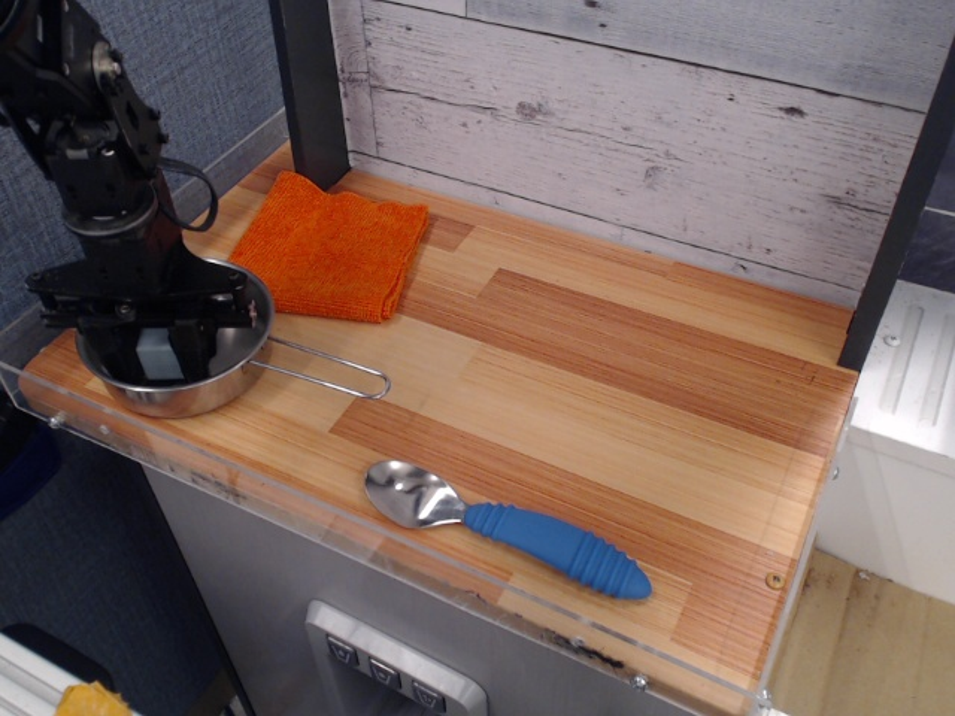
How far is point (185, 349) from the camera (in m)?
0.446
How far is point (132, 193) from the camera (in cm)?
38.8
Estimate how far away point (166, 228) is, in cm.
43.2
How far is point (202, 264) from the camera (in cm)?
43.9
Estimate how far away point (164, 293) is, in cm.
42.5
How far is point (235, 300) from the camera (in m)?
0.437
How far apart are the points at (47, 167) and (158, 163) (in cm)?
4.5
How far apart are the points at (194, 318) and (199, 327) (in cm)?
0.5
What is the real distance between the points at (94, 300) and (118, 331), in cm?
2.1
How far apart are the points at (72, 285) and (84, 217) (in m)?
0.051
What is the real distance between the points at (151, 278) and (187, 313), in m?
0.027
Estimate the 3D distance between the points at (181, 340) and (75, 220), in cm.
7.8
